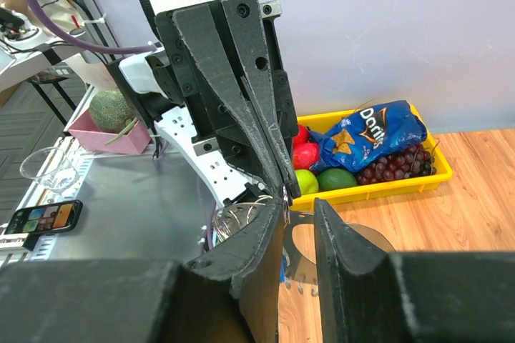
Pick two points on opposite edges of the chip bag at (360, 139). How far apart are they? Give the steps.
True span: about 22.4 cm
Endpoints: (320, 158), (415, 115)
Apparent span = sqrt((415 - 320)^2 + (158 - 115)^2) = 104 px
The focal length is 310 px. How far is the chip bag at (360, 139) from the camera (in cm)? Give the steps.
Distance from the camera = focal length * true span / apparent span = 310 * 22.4 / 104 = 66.8 cm
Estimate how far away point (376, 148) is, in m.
0.659
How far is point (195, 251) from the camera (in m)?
0.623
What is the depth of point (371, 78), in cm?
73.6
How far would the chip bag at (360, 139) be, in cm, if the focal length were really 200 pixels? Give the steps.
Distance from the camera = focal length * true span / apparent span = 200 * 22.4 / 104 = 43.1 cm
